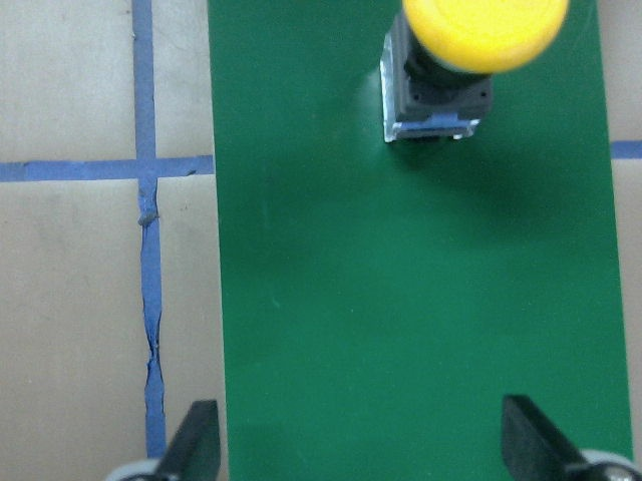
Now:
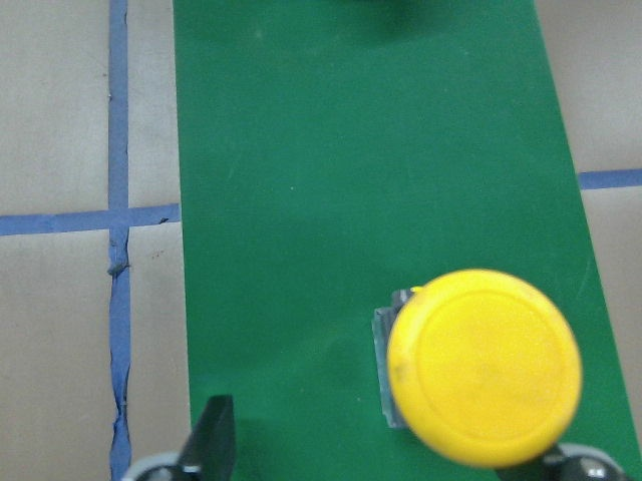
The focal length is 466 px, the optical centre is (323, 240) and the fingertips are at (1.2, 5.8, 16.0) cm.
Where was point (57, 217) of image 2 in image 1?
[87, 165]
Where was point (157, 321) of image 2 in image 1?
[188, 271]
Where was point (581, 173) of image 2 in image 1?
[615, 142]
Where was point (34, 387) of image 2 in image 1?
[73, 327]
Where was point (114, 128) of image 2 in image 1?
[140, 72]
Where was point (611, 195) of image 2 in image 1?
[637, 168]
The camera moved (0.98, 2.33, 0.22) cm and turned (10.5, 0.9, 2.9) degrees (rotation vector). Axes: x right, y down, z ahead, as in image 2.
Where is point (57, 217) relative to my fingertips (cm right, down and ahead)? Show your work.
In image 1: (87, 165)
Lens distortion: small
Corrected for the turn = (87, 165) rotated by (-10.5, -0.9, -2.9) degrees = (79, 263)
Disparity in y = 263 − 217 = 46 px
Pixels from centre = 263 − 240 = 23 px
Depth = (focal length × move down − pixels from centre × move ahead) ÷ disparity = (466 × 2.33 − 23 × 0.22) ÷ 46 = (1085.78 − 5.06) ÷ 46 = 1080.72 ÷ 46 = 23.5 cm
Right of the camera = (x − centre x) × depth ÷ focal length = (57 − 323) × 23.5 ÷ 466 = -13.4 cm
Down from the camera = (y − centre y) × depth ÷ focal length = (217 − 240) × 23.5 ÷ 466 = -1.2 cm
From the fingertips = (right, down, depth) − fingertips = (-13.4, -1.2, 23.5) − (1.2, 5.8, 16.0) = (-14.6, -7.0, 7.5) cm
Is that point where the fingertips would close? no
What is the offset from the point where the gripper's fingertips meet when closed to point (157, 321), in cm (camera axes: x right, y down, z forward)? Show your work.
In image 1: (188, 271)
Lens distortion: small
Corrected for the turn = (188, 271) rotated by (-10.5, -0.9, -2.9) degrees = (180, 367)
Disparity in y = 367 − 321 = 46 px
Pixels from centre = 367 − 240 = 127 px
Depth = (focal length × move down − pixels from centre × move ahead) ÷ disparity = (466 × 2.33 − 127 × 0.22) ÷ 46 = (1085.78 − 27.94) ÷ 46 = 1057.84 ÷ 46 = 23.0 cm
Right of the camera = (x − centre x) × depth ÷ focal length = (157 − 323) × 23.0 ÷ 466 = -8.2 cm
Down from the camera = (y − centre y) × depth ÷ focal length = (321 − 240) × 23.0 ÷ 466 = 4.0 cm
From the fingertips = (right, down, depth) − fingertips = (-8.2, 4.0, 23.0) − (1.2, 5.8, 16.0) = (-9.4, -1.8, 7.0) cm
Is that point where the fingertips would close? no
